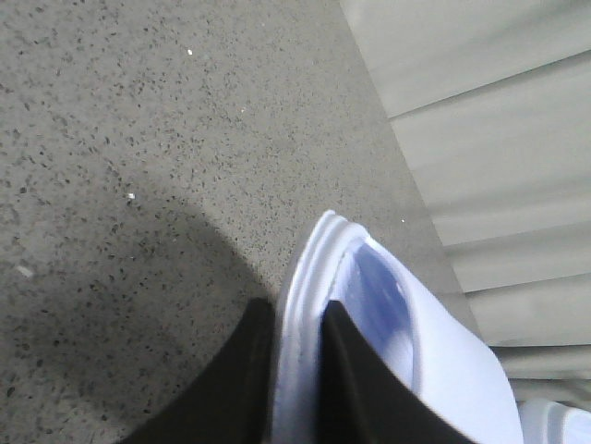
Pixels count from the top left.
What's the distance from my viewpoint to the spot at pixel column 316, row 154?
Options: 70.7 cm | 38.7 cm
38.7 cm
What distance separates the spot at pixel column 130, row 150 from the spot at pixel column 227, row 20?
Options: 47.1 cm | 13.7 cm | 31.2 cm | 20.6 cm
13.7 cm
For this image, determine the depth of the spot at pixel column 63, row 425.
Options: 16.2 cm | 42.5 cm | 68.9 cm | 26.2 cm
16.2 cm
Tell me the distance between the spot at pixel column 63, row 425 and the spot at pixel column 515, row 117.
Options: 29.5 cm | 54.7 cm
54.7 cm
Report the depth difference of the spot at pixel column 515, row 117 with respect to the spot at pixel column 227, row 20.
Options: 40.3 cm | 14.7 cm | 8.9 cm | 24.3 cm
24.3 cm
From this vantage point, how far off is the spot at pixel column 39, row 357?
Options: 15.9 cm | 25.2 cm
15.9 cm
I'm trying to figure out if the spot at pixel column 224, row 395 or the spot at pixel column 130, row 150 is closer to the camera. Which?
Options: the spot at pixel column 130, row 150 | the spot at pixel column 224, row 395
the spot at pixel column 224, row 395
